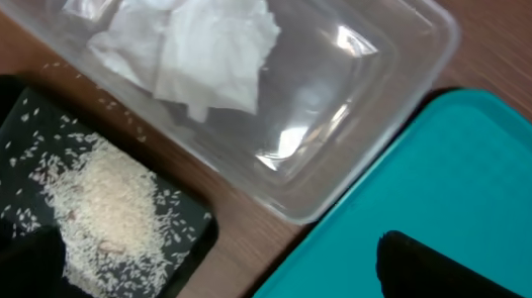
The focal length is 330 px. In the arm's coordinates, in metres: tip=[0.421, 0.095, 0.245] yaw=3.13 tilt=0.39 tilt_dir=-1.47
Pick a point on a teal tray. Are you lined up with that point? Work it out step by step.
Teal tray: pixel (451, 188)
Going straight down, the gripper lands at: (233, 144)
Gap right in the image ~ 0.225 m
Gap up in the image ~ -0.042 m
Image right, in the arm's axes = (cos(yaw), sin(yaw)) = (cos(3.13), sin(3.13)) = (-1.000, 0.012)
Image up, in the arm's axes = (-sin(yaw), cos(yaw)) = (-0.012, -1.000)
Move = gap right * image right + gap up * image up = 0.225 * (-1.000, 0.012) + (-0.042) * (-0.012, -1.000) = (-0.224, 0.045) m
New position = tip + move = (0.421, 0.095) + (-0.224, 0.045) = (0.197, 0.140) m
Length of the move = sqrt((-0.224)**2 + 0.045**2) = 0.228 m
Lined up (within 0.02 m)? 0.228 >= 0.02, so no
